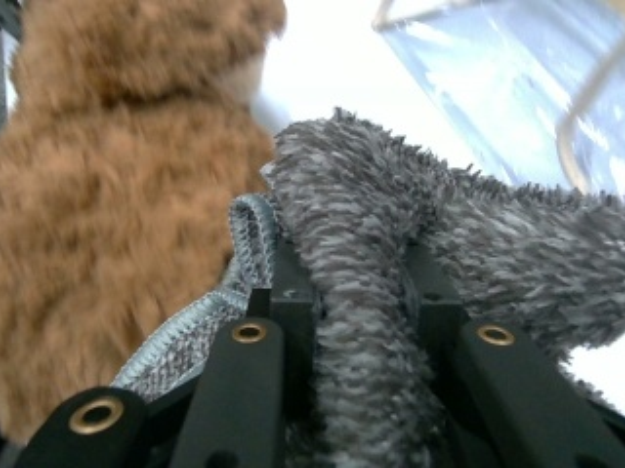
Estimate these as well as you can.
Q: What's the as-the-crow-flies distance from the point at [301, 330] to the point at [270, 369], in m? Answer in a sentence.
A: Taking depth into account, the point at [301, 330] and the point at [270, 369] are 0.015 m apart.
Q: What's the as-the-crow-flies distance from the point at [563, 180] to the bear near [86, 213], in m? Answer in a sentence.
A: Taking depth into account, the point at [563, 180] and the bear near [86, 213] are 0.278 m apart.
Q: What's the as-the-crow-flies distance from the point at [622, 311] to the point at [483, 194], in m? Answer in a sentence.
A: Taking depth into account, the point at [622, 311] and the point at [483, 194] are 0.039 m apart.
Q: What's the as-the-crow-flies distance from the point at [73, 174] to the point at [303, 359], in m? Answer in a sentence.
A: Taking depth into account, the point at [73, 174] and the point at [303, 359] are 0.136 m apart.
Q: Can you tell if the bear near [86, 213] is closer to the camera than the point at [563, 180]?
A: yes
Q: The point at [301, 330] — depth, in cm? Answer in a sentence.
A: The range from the camera to the point at [301, 330] is 7.5 cm.
